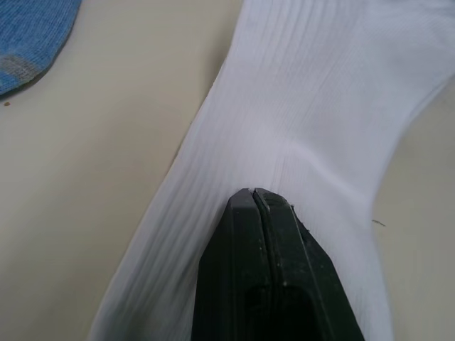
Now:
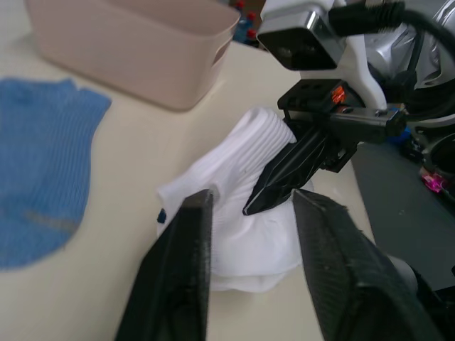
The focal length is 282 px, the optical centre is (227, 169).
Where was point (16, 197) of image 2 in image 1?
out of view
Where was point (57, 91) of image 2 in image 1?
out of view
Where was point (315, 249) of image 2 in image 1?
on the gripper
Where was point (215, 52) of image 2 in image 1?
out of view
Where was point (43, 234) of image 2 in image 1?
out of view
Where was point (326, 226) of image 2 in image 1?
on the gripper
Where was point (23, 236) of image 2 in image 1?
out of view
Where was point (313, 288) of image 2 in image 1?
on the gripper
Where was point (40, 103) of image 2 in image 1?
out of view
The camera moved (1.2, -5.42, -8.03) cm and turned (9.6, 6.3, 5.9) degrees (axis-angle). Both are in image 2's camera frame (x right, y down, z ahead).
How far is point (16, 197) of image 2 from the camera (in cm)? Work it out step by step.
Same point in image 1: out of view, so can't triangulate
Estimated depth: about 20.0 cm
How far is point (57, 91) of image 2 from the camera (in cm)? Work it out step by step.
Same point in image 1: out of view, so can't triangulate
Estimated depth: about 30.0 cm
